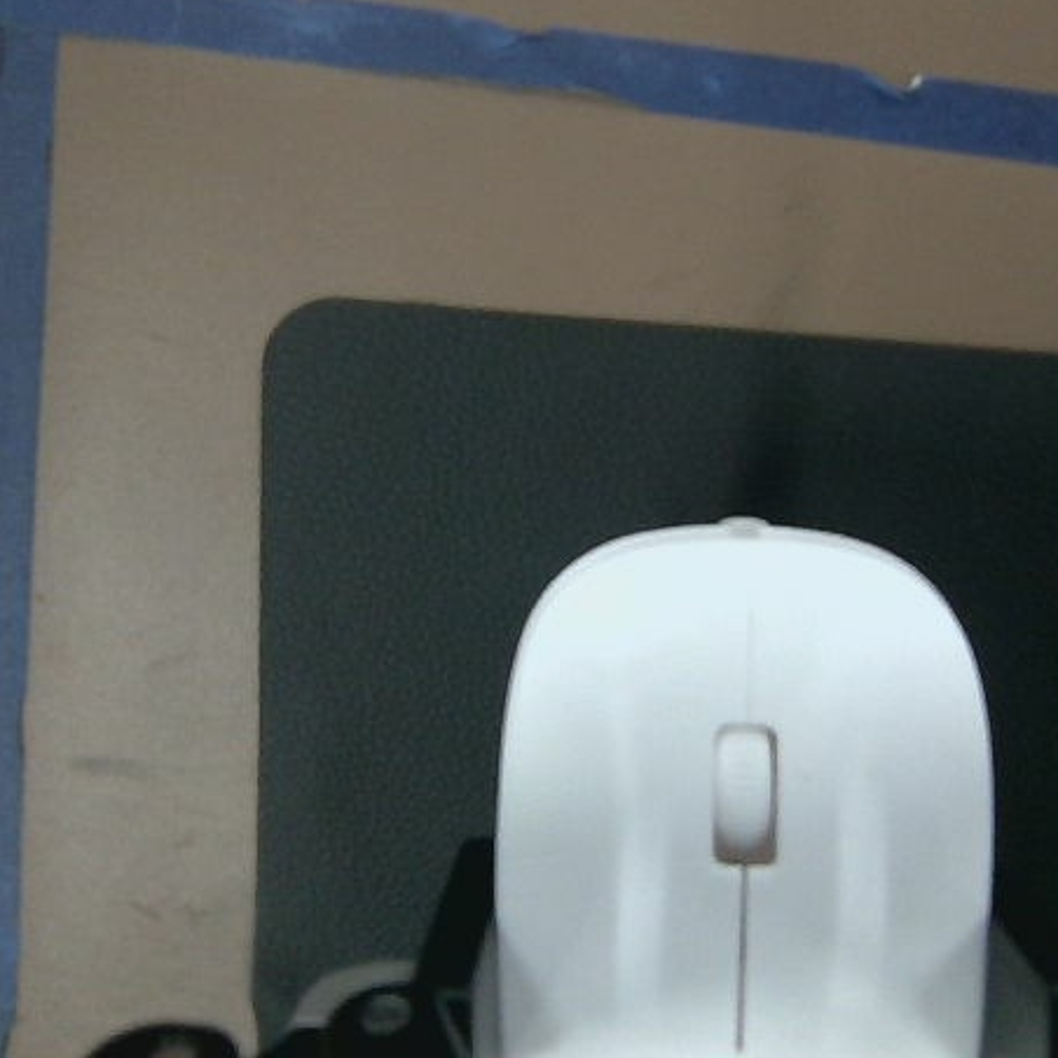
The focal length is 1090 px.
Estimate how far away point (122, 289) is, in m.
0.167
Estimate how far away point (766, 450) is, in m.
0.166
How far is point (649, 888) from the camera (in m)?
0.133
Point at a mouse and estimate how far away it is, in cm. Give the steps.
Pixel: (745, 822)
Edge pixels: (499, 787), (991, 787)
Size in the image = 991 - 499 = 492 px
Physical size ~ 6.0 cm
Distance = focal length * physical size / size in the image = 1090 * 6.0 / 492 = 13.3 cm
